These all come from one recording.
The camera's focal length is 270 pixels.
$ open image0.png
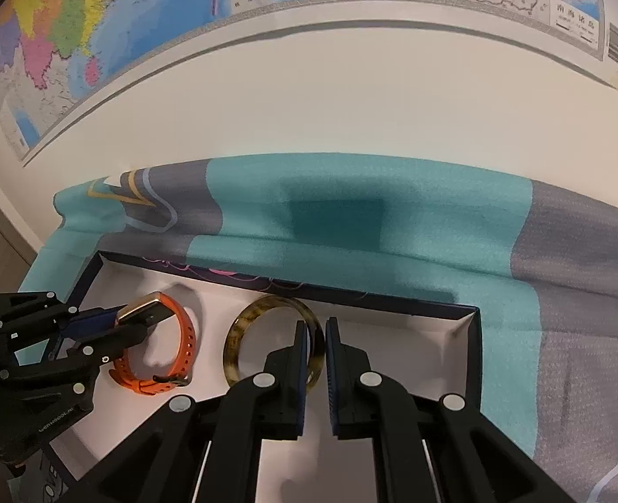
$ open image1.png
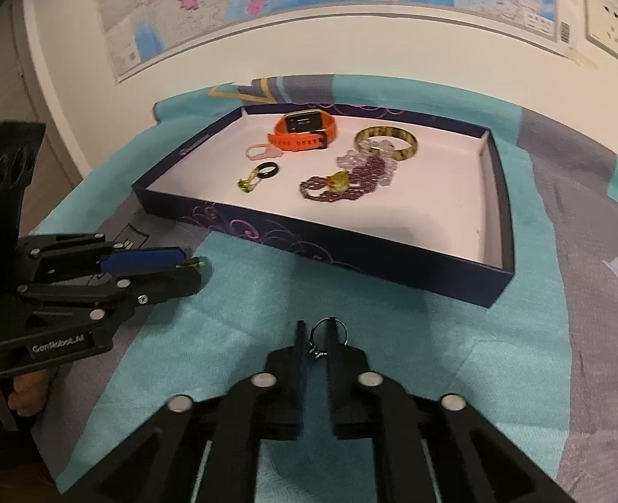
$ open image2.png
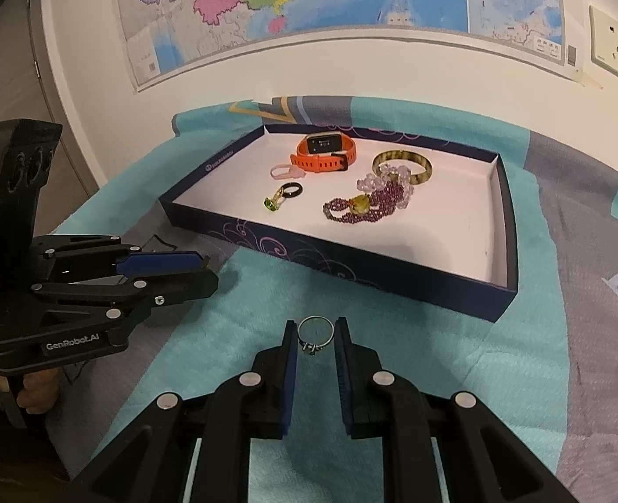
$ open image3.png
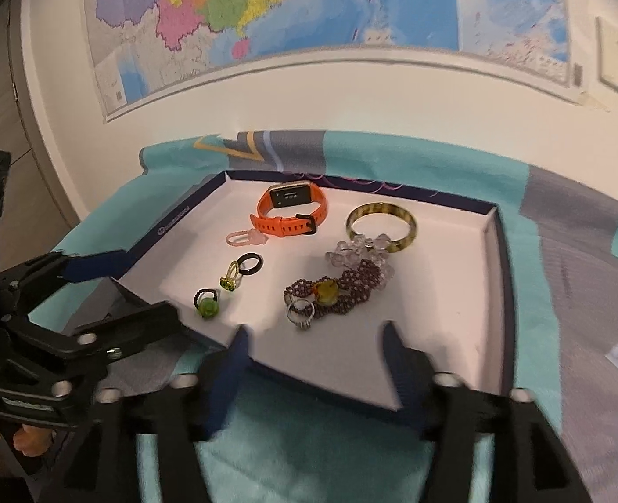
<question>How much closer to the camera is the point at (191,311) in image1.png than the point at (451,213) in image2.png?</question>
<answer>5.4 centimetres.</answer>
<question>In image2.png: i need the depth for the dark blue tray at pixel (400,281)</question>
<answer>~14.7 centimetres.</answer>
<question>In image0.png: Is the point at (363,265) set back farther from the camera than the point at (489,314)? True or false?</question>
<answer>True.</answer>
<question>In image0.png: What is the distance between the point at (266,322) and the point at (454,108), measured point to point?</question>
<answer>~17.6 centimetres.</answer>
